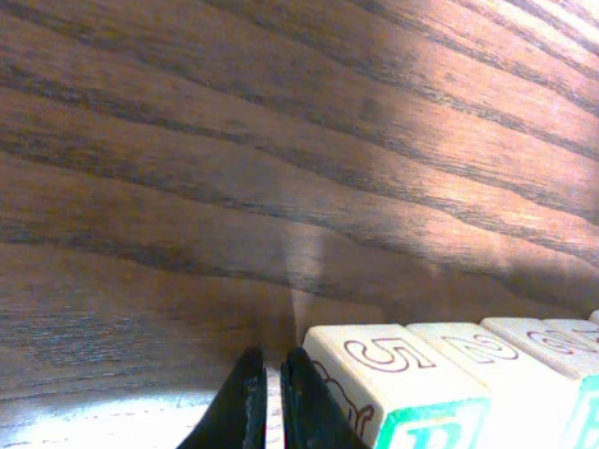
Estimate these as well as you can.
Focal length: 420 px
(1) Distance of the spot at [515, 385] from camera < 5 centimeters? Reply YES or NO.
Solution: NO
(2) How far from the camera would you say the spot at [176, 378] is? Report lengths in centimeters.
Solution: 8.7 centimeters
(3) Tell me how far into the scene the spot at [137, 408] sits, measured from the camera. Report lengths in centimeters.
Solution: 8.5 centimeters
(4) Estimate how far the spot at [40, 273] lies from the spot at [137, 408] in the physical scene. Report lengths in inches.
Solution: 1.4 inches
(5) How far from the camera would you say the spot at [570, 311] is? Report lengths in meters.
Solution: 0.152 meters
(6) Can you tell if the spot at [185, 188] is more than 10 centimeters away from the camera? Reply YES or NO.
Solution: NO
